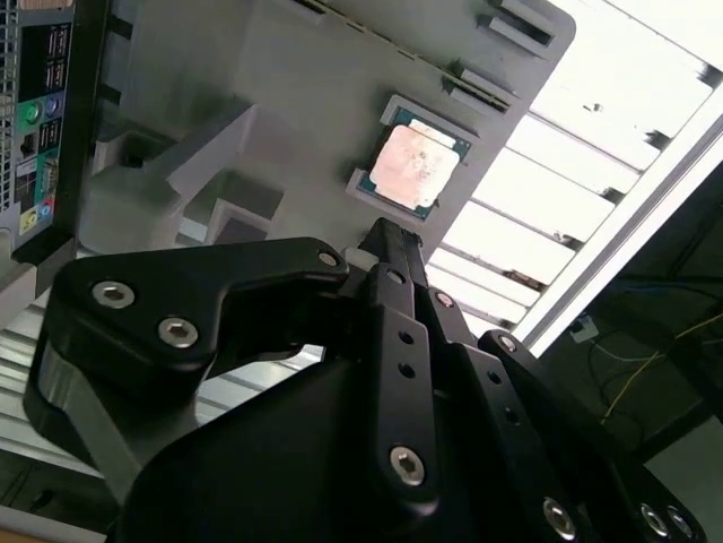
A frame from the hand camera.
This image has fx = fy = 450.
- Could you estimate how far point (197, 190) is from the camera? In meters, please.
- 0.202 meters
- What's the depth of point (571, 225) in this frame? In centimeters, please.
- 30.0 centimeters
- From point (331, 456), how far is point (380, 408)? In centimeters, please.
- 1.0 centimeters
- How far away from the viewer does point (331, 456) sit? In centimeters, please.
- 6.7 centimeters
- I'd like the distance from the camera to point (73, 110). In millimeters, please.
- 258 millimeters
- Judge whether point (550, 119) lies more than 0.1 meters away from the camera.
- yes
